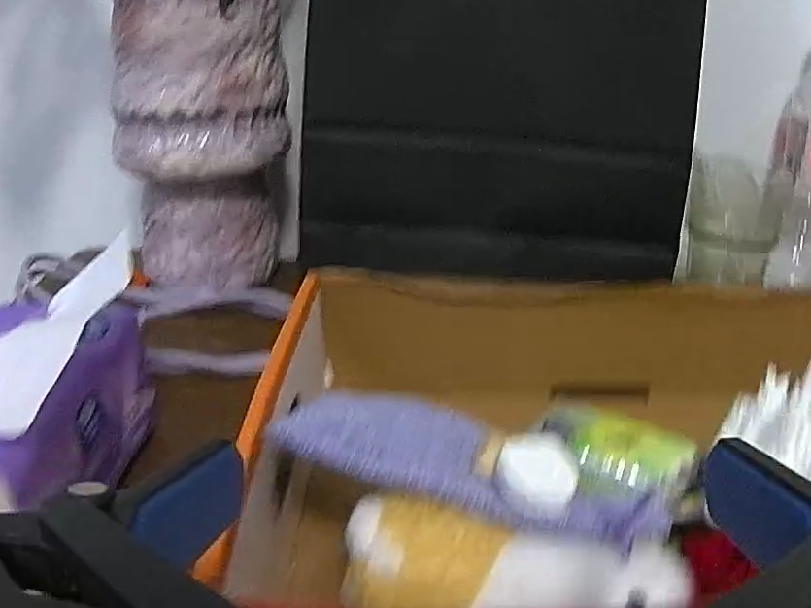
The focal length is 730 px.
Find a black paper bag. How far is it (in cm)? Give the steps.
Position in the image: (499, 85)
Endpoints: (307, 47), (699, 71)
Apparent size = √((699 − 307)² + (71 − 47)²) = 393 px
Real size ≈ 25.1 cm
Distance from the camera = focal length × real size / apparent size = 730 × 25.1 / 393 = 46.6 cm
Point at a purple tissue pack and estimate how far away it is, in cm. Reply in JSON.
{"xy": [89, 427], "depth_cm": 28.4}
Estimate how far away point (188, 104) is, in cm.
44.5
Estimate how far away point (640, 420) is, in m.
0.401
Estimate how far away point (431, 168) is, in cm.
47.2
